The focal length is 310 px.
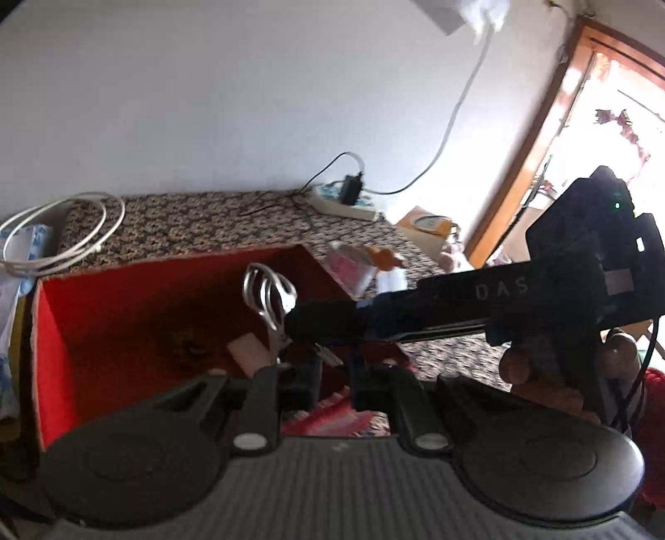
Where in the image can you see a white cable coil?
[62,233]

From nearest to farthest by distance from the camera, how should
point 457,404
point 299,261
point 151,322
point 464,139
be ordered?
point 457,404 → point 151,322 → point 299,261 → point 464,139

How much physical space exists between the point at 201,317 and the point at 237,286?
57mm

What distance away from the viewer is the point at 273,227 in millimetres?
613

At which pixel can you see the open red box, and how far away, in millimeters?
[83, 332], 228 millimeters

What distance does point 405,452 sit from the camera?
5.6 centimetres

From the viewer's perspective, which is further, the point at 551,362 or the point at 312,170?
the point at 312,170

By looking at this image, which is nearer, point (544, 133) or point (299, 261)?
point (299, 261)

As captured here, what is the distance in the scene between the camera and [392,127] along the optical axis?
83.3cm

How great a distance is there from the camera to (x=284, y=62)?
21.46 inches

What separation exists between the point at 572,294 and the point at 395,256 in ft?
1.366

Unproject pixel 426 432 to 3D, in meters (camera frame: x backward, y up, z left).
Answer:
(-0.063, -0.036, -0.019)

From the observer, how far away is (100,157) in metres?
0.440

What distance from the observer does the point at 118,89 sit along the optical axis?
1.249 ft

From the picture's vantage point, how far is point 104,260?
37.1 centimetres

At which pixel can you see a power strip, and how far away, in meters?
(330, 203), 0.723 meters

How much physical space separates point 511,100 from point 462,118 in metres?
0.370

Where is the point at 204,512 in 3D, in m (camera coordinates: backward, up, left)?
(-0.037, -0.040, 0.023)

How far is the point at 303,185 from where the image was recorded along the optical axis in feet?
2.614

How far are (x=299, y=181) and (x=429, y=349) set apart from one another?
540 millimetres
